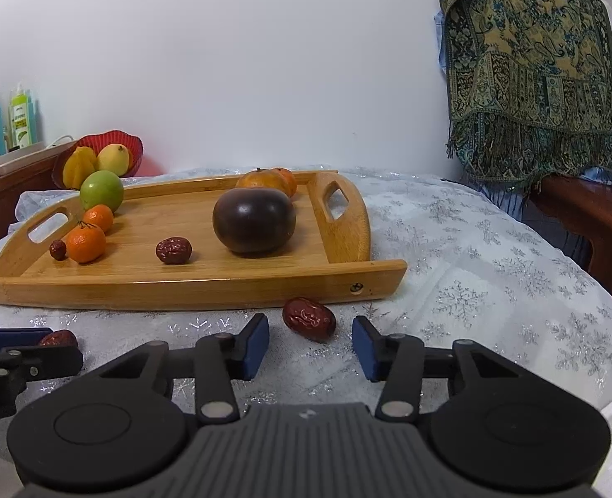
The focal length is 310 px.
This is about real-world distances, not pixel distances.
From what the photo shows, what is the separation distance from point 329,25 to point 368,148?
0.306m

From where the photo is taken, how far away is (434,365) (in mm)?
86

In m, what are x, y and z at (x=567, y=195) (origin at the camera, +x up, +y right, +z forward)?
(0.099, 0.488, 0.417)

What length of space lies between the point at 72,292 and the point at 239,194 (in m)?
0.146

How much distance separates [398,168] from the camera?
701 millimetres

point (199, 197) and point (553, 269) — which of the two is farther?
point (199, 197)

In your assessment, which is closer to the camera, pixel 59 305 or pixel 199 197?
pixel 59 305

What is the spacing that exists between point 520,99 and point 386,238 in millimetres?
551

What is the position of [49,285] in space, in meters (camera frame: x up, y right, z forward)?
(-0.026, -0.187, 0.166)

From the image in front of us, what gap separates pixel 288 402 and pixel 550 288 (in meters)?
0.233

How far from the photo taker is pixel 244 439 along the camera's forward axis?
0.158ft

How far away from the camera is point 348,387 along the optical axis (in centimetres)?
14.0

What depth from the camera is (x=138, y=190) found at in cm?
38.6

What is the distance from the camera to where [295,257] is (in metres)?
0.232

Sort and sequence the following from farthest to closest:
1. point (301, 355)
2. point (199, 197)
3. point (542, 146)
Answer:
point (542, 146) → point (199, 197) → point (301, 355)

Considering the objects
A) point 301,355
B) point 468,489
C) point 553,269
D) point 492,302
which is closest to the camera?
point 468,489

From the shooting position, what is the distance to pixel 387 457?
43 millimetres

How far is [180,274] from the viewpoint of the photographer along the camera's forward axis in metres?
0.178

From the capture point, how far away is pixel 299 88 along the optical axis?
621 mm

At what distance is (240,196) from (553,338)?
0.247 meters

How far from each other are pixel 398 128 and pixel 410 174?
13.8 cm

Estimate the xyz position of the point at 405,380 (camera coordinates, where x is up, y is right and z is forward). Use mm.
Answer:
(-33, 25, 70)
